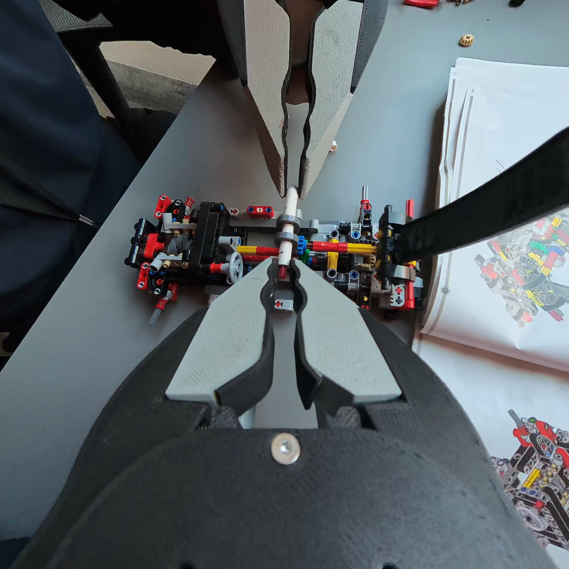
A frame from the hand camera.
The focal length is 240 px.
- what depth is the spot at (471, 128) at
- Approx. 206 millimetres.
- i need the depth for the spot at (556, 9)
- Approx. 242 millimetres.
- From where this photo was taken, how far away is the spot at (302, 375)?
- Approx. 75 millimetres.
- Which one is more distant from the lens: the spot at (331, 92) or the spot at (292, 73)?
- The spot at (292, 73).
